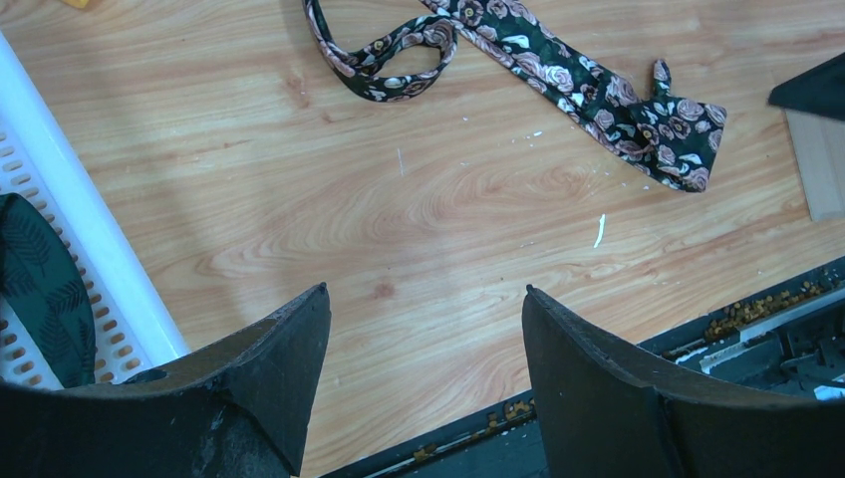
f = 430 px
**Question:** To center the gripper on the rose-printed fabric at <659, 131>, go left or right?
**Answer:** Right.

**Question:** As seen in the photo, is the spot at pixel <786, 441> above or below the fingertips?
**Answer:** Below.

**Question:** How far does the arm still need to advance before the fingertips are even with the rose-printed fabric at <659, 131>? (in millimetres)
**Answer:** 239 mm.

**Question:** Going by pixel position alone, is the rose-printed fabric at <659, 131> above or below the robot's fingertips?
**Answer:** Above.

